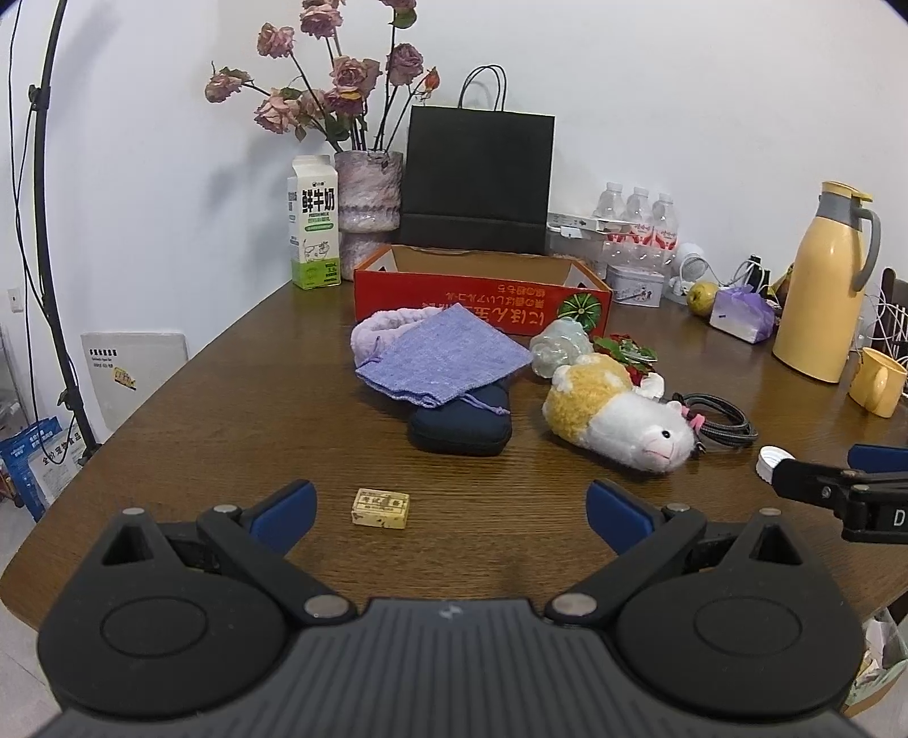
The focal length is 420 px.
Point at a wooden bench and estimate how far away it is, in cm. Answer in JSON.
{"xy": [227, 409], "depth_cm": 33.5}
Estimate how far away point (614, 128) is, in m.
0.710
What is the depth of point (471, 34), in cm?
63.1
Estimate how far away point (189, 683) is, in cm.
3.6
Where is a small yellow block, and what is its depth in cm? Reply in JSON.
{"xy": [380, 508], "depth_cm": 23.2}
